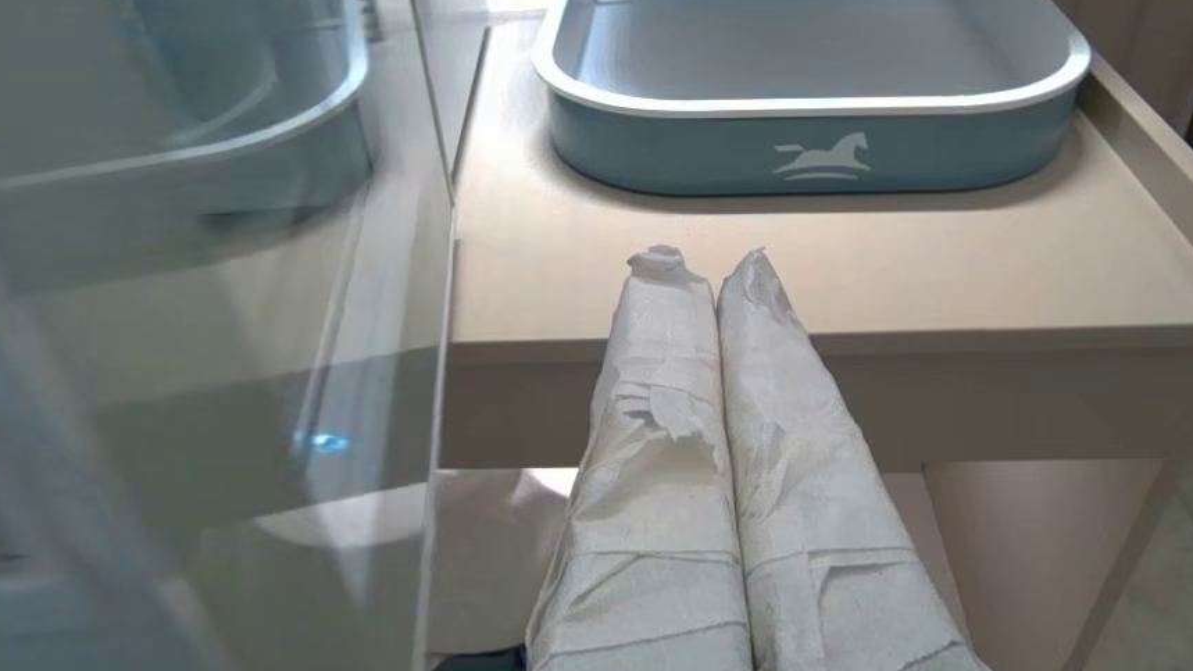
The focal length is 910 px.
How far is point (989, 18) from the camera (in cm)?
69.2
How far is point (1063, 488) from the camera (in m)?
0.66
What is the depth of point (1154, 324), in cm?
44.0
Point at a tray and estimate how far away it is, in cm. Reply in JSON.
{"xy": [781, 63], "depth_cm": 69.8}
